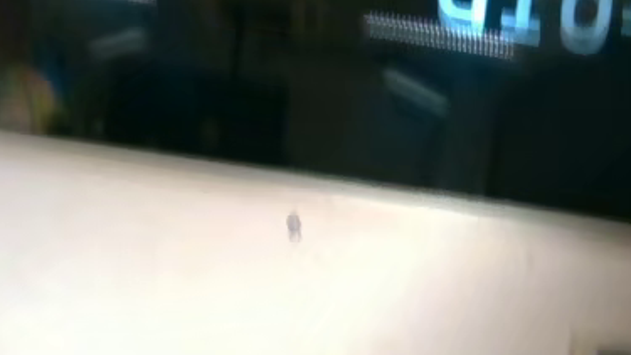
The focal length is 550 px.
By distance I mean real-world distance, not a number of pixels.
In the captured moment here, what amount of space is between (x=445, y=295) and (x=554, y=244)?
0.143 m

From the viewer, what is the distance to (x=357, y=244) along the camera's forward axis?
643 mm

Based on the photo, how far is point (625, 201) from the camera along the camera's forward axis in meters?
0.704

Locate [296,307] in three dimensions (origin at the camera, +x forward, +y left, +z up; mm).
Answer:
(632, 22, -152)

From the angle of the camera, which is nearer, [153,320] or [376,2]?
[153,320]

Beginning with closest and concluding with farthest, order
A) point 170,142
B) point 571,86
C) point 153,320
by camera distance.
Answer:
1. point 153,320
2. point 170,142
3. point 571,86

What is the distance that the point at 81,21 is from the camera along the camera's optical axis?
0.683 m

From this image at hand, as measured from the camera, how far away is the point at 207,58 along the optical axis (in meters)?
0.689

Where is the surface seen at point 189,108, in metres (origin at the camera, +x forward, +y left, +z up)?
(0.679, 0.157, 0.085)

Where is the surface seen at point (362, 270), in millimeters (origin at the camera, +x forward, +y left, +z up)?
(640, -55, -109)

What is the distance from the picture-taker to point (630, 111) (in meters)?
0.720

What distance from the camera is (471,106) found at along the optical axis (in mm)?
707

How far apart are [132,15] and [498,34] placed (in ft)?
1.520

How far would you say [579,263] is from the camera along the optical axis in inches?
25.71

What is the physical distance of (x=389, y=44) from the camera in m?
0.709

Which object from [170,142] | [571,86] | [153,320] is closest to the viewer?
[153,320]

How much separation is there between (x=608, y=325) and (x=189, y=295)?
493 mm

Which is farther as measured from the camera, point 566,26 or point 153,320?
point 566,26

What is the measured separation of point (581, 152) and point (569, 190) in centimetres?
5.2

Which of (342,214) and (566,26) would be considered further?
(566,26)

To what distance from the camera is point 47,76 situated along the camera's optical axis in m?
0.671

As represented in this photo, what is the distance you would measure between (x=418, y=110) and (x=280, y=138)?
0.177 m

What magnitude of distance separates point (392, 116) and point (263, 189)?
0.620ft
